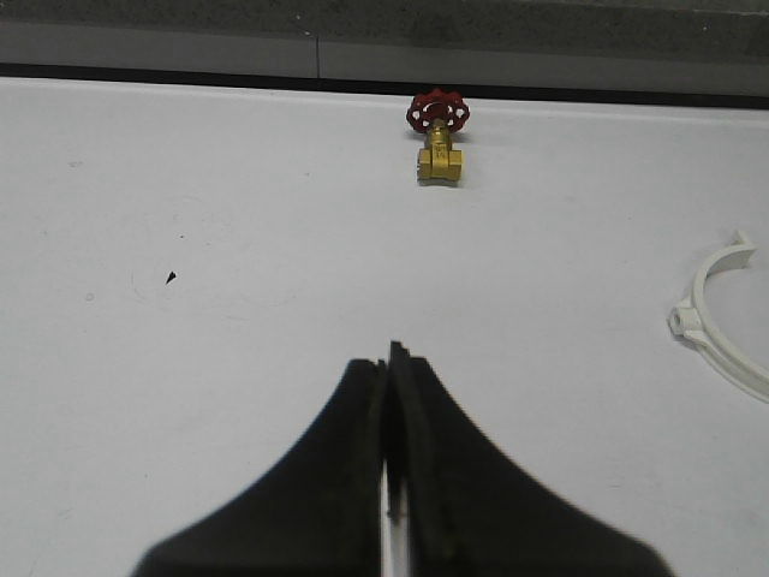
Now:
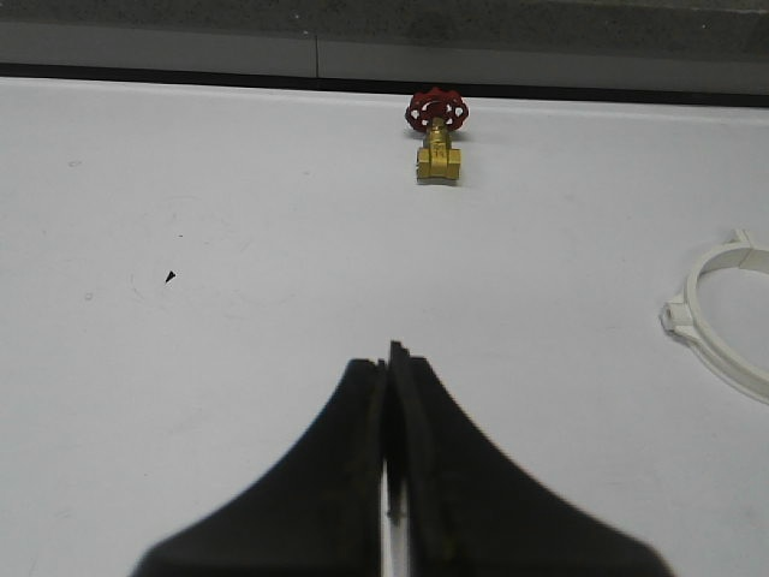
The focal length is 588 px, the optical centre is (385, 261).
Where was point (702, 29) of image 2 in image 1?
[704, 31]
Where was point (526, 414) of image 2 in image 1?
[529, 416]
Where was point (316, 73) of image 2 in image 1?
[317, 74]
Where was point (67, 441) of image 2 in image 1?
[67, 443]
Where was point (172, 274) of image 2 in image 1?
[173, 275]
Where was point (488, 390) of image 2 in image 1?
[490, 391]
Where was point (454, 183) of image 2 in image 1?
[455, 184]
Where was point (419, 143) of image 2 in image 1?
[421, 144]
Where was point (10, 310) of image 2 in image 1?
[9, 311]
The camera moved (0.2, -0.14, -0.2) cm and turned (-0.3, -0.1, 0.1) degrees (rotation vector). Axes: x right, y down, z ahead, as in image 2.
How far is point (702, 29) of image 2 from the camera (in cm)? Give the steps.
In image 1: (704, 31)
Lens distortion: small
With the camera's turn undone = (704, 31) rotated by (0.3, 0.1, -0.1) degrees = (706, 27)
Parallax in x = 706 - 702 = 4 px, too small to triangulate
Depth ≈ 48.8 cm
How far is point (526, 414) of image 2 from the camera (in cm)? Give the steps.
In image 1: (529, 416)
Lens distortion: small
With the camera's turn undone = (529, 416) rotated by (0.3, 0.1, -0.1) degrees = (530, 413)
Parallax in x = 530 - 526 = 4 px, too small to triangulate
Depth ≈ 34.6 cm
